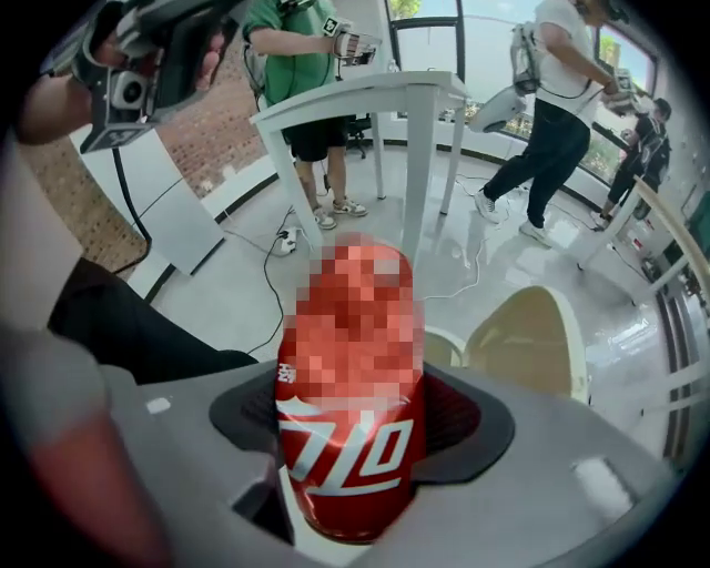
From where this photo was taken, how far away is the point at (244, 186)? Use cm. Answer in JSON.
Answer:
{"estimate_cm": 146.8}
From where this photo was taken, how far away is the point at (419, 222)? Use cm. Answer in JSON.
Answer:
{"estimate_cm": 42.0}
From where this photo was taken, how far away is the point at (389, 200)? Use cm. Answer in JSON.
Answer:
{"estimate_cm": 116.7}
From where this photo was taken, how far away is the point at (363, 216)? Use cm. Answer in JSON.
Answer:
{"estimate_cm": 109.7}
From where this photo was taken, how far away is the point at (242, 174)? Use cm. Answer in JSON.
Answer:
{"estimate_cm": 139.1}
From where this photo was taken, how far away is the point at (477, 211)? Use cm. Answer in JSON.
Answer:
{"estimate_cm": 102.6}
